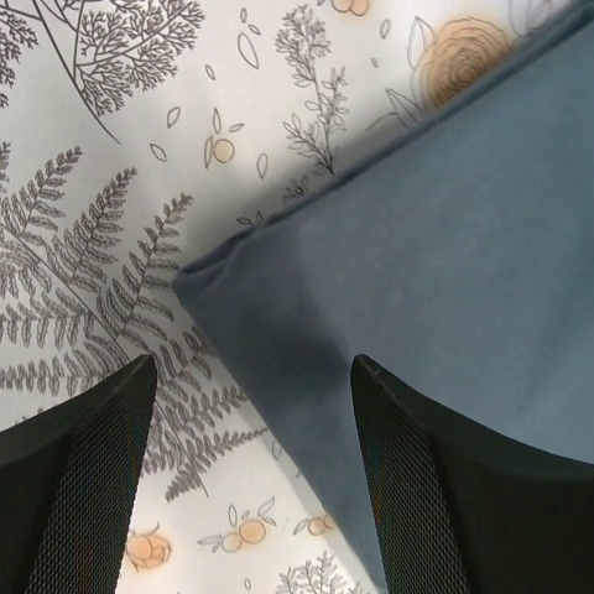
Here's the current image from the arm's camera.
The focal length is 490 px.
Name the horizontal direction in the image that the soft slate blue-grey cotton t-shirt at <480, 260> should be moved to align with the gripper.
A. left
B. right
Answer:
A
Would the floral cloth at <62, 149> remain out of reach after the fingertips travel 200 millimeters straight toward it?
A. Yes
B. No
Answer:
B
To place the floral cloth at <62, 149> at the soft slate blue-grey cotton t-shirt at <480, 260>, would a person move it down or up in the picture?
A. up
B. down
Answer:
B
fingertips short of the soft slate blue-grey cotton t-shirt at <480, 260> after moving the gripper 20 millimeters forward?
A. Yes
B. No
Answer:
A
